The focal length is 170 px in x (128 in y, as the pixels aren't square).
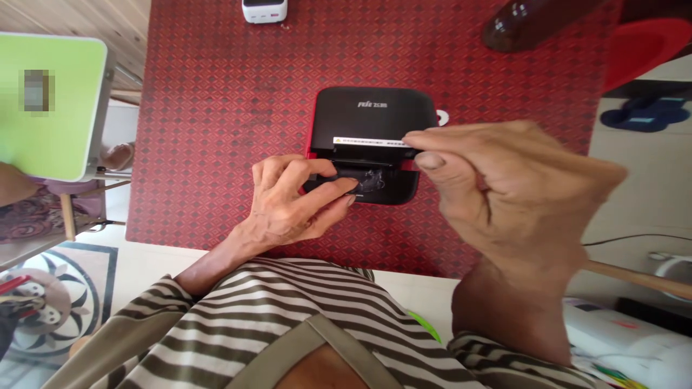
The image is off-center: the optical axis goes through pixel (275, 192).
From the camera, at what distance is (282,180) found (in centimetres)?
14.9

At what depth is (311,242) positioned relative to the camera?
29.5 centimetres

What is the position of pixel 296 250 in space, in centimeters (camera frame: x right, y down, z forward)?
(3.6, 13.1, 29.6)

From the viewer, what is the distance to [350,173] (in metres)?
0.191

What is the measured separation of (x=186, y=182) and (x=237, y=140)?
5.35 inches

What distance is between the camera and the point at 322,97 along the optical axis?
0.619 feet

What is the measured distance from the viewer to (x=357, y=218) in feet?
0.949

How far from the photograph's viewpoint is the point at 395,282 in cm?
102.6

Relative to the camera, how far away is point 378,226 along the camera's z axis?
288 millimetres

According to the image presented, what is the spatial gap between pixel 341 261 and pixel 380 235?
8.8 centimetres

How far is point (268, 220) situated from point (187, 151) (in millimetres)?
251

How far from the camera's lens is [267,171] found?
6.08 inches

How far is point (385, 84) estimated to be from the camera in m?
0.282

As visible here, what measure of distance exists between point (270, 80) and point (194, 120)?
6.35 inches

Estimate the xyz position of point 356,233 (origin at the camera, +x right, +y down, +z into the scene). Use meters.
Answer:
(0.135, 0.090, 0.290)

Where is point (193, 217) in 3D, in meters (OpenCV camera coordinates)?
(-0.147, 0.059, 0.314)

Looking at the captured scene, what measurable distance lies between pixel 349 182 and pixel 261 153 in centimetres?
18.2

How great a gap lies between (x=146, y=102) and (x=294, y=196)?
0.373 metres
